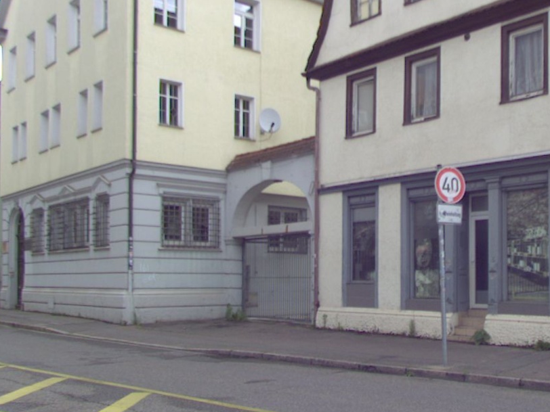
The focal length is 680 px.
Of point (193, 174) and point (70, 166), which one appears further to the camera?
point (70, 166)

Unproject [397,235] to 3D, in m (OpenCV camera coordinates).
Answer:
(2.84, 0.65, 15.43)

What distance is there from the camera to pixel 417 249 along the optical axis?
15.2m

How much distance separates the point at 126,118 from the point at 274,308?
7.41m

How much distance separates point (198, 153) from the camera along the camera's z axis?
20.9 m

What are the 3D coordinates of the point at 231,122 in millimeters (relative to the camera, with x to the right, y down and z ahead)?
(-1312, -2496, 21678)

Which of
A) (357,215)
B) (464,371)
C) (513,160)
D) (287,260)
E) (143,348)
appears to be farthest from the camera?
(287,260)

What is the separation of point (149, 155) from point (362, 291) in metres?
7.60

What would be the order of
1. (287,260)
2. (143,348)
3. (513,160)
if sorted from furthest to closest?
(287,260)
(143,348)
(513,160)

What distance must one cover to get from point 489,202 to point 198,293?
10.1 m

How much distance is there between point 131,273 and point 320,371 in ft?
32.5

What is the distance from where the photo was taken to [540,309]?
40.4 feet

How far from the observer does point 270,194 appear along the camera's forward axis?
73.1ft

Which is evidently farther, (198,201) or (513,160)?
(198,201)

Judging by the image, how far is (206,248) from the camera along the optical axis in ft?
69.0

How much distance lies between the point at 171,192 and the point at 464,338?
406 inches

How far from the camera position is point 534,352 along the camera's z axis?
38.5ft

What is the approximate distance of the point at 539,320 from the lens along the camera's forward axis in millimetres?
12257

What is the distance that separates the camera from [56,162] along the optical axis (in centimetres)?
2383

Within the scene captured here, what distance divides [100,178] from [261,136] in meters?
5.11

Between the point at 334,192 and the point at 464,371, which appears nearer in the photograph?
the point at 464,371

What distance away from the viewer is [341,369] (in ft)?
36.3

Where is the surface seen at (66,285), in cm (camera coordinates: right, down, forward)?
(-680, 257, 2298)
